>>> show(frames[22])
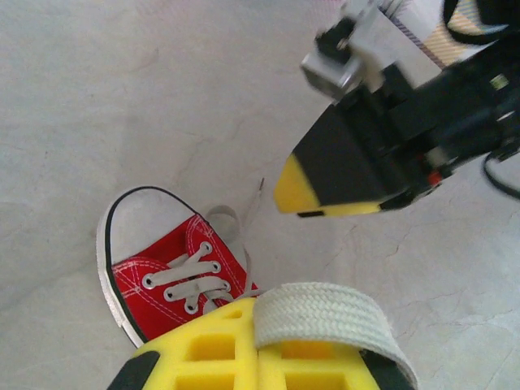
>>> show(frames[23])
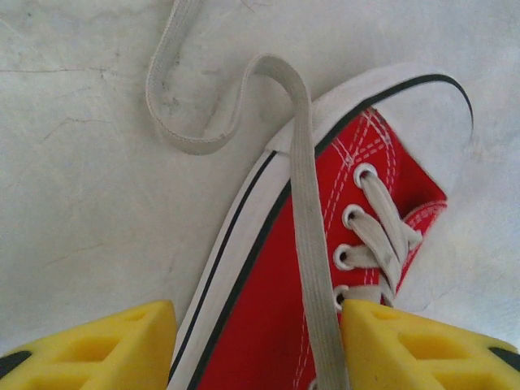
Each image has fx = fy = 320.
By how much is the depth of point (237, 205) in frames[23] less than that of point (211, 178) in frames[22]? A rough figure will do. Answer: 19 cm
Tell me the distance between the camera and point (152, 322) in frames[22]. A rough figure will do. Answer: 20 cm
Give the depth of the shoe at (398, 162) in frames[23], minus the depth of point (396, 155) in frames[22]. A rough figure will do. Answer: -4 cm
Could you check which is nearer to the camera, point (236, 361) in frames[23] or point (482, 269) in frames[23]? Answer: point (236, 361) in frames[23]
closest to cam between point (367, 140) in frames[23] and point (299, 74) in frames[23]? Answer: point (367, 140) in frames[23]
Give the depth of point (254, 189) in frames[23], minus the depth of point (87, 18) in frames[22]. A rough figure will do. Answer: -26 cm
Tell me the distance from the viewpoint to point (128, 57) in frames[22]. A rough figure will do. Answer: 37 cm
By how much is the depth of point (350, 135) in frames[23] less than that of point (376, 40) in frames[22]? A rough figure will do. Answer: 51 cm
